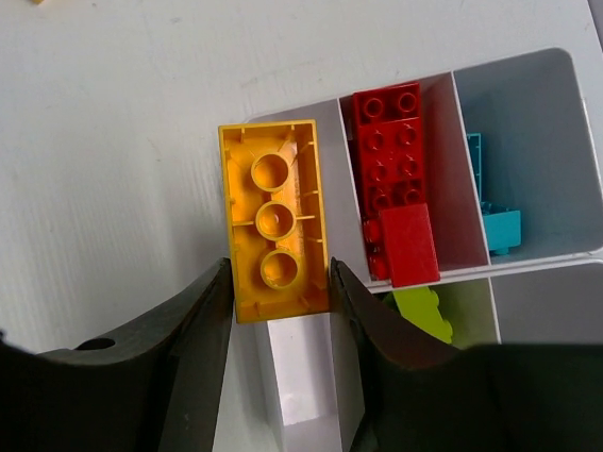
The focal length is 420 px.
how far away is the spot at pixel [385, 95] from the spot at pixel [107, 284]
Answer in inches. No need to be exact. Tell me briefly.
Looks like 8 inches.
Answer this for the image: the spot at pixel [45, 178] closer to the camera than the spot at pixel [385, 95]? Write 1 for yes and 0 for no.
0
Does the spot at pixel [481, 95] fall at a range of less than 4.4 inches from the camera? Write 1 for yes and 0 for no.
0
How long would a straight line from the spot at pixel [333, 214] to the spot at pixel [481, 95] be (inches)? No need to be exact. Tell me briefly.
Approximately 4 inches.
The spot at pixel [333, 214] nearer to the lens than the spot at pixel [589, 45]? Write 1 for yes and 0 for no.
1
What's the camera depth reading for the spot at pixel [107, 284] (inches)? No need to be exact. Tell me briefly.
Roughly 10 inches from the viewpoint.
